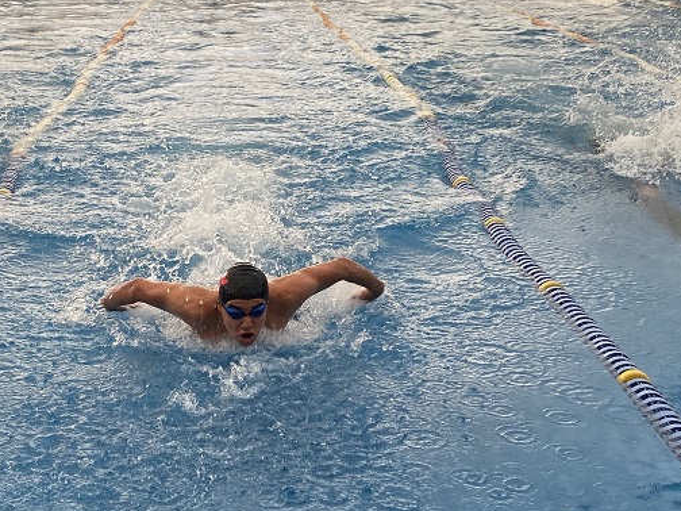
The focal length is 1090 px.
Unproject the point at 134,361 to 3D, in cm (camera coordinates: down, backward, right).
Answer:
(42, -427, -82)

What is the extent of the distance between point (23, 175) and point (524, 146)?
3452 mm

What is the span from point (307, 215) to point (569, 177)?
1851 millimetres

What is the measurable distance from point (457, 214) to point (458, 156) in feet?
4.59

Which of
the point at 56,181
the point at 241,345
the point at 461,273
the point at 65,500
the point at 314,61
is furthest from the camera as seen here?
the point at 314,61

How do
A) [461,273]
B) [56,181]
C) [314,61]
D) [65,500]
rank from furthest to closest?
[314,61]
[56,181]
[461,273]
[65,500]

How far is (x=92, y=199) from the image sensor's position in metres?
6.40

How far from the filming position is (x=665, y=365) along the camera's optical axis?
4.37 metres

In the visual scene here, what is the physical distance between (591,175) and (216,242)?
8.85 ft

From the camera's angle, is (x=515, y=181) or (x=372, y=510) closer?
(x=372, y=510)

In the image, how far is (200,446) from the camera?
3.71 m

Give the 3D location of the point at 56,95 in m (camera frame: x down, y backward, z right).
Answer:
(-1.42, -9.55, -2.53)

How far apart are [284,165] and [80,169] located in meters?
1.34

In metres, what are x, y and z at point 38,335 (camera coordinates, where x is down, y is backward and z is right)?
(0.34, -4.50, -1.27)

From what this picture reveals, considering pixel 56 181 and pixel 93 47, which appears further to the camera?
pixel 93 47

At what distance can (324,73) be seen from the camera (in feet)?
34.8

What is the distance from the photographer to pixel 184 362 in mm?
4236

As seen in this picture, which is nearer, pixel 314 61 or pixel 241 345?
pixel 241 345

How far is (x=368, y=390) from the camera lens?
4119mm

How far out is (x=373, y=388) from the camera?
13.6 feet

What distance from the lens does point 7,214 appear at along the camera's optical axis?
6100 mm

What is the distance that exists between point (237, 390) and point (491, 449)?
963 millimetres

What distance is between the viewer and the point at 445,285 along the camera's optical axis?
16.9 ft
